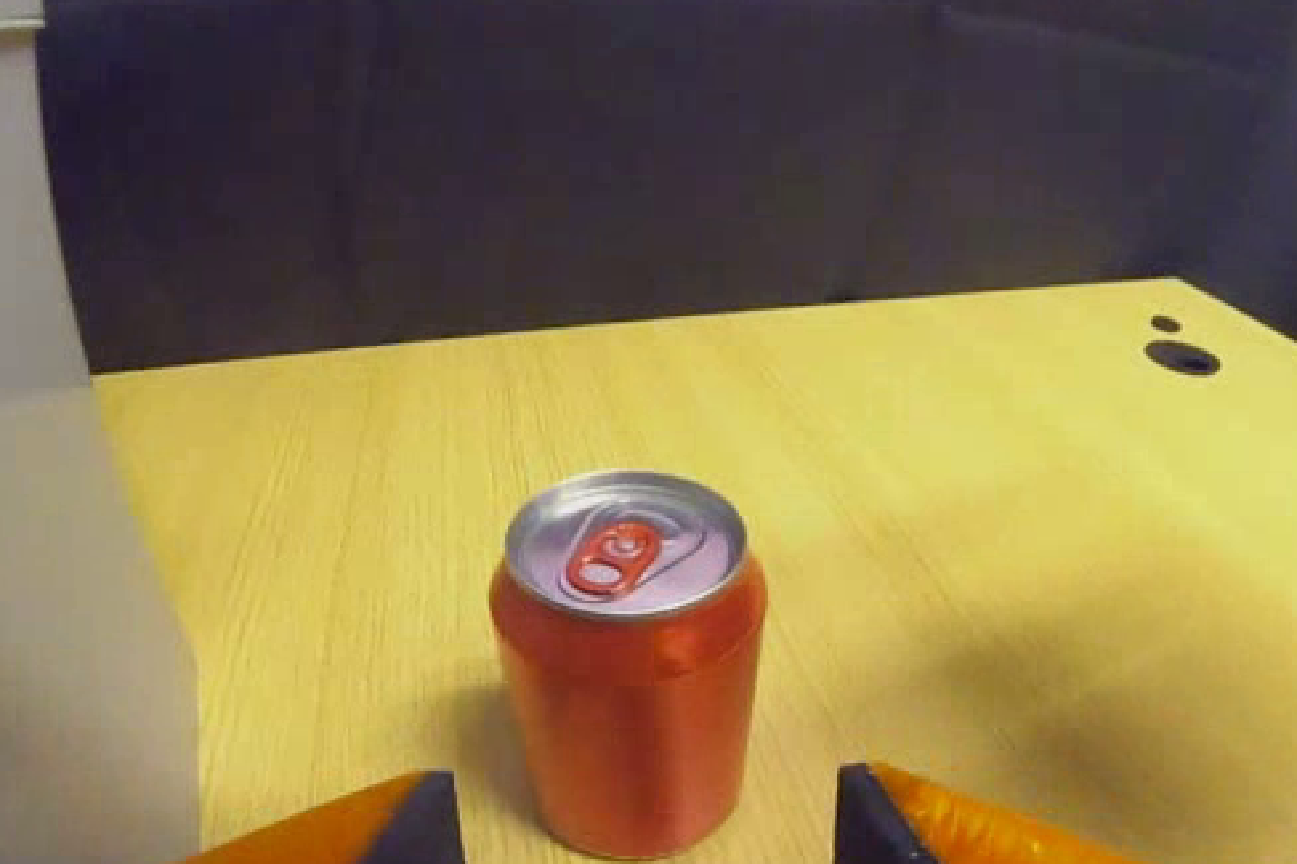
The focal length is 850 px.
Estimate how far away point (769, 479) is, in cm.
39.9
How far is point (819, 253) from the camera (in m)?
0.546
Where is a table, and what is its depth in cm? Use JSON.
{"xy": [1080, 527], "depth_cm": 36.0}
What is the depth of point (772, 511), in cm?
37.8
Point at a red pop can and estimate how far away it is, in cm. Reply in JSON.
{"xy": [628, 660], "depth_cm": 17.3}
